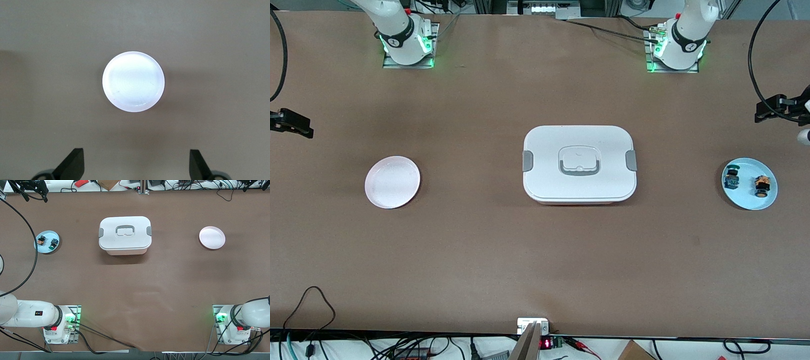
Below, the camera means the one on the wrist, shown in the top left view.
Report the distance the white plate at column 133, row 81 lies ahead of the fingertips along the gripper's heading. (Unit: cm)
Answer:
39.4 cm
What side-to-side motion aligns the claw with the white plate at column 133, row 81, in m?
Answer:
left by 0.035 m
